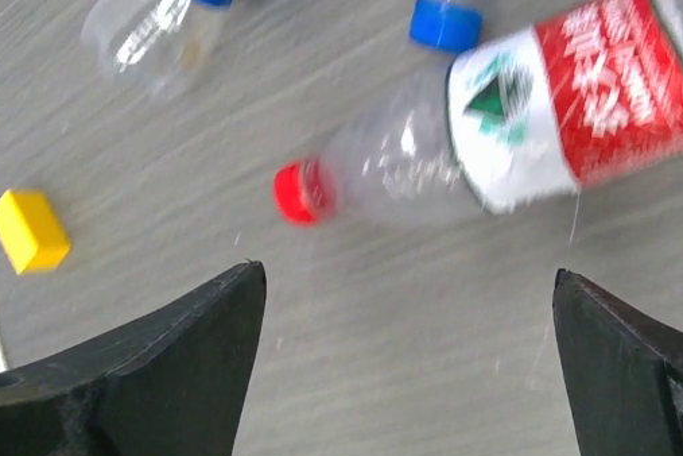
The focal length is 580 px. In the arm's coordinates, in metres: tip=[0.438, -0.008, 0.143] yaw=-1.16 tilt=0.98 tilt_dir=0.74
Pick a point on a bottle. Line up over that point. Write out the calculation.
Bottle: at (601, 91)
Spot straight below the gripper: (531, 260)
Gap right in the picture ≈ 0.040 m
Gap up in the picture ≈ 0.060 m
Picture right, in the arm's axes = (cos(yaw), sin(yaw)) = (cos(-1.16), sin(-1.16)) = (0.399, -0.917)
Picture up, in the arm's axes = (-sin(yaw), cos(yaw)) = (0.917, 0.399)
Move = gap right × picture right + gap up × picture up = 0.040 × (0.399, -0.917) + 0.060 × (0.917, 0.399) = (0.071, -0.013) m
Goal = tip + move = (0.438, -0.008) + (0.071, -0.013) = (0.509, -0.021) m
Length of the move = √(0.071² + (-0.013)²) = 0.072 m
Lined up before moving (within 0.02 m)? 0.072 ≥ 0.02, so no
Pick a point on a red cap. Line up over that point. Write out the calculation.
Red cap: at (293, 201)
Spot straight below the gripper: (531, 260)
Gap right in the picture ≈ -0.105 m
Gap up in the picture ≈ 0.026 m
Picture right, in the arm's axes = (cos(yaw), sin(yaw)) = (cos(-1.16), sin(-1.16)) = (0.399, -0.917)
Picture up, in the arm's axes = (-sin(yaw), cos(yaw)) = (0.917, 0.399)
Move = gap right × picture right + gap up × picture up = -0.105 × (0.399, -0.917) + 0.026 × (0.917, 0.399) = (-0.018, 0.107) m
Goal = tip + move = (0.438, -0.008) + (-0.018, 0.107) = (0.420, 0.099) m
Length of the move = √((-0.018)² + 0.107²) = 0.109 m
Lined up before moving (within 0.02 m)? 0.109 ≥ 0.02, so no
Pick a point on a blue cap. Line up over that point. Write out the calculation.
Blue cap: at (443, 23)
Spot straight below the gripper: (531, 260)
Gap right in the picture ≈ -0.027 m
Gap up in the picture ≈ 0.100 m
Picture right, in the arm's axes = (cos(yaw), sin(yaw)) = (cos(-1.16), sin(-1.16)) = (0.399, -0.917)
Picture up, in the arm's axes = (-sin(yaw), cos(yaw)) = (0.917, 0.399)
Move = gap right × picture right + gap up × picture up = -0.027 × (0.399, -0.917) + 0.100 × (0.917, 0.399) = (0.081, 0.065) m
Goal = tip + move = (0.438, -0.008) + (0.081, 0.065) = (0.519, 0.057) m
Length of the move = √(0.081² + 0.065²) = 0.104 m
Lined up before moving (within 0.02 m)? 0.104 ≥ 0.02, so no
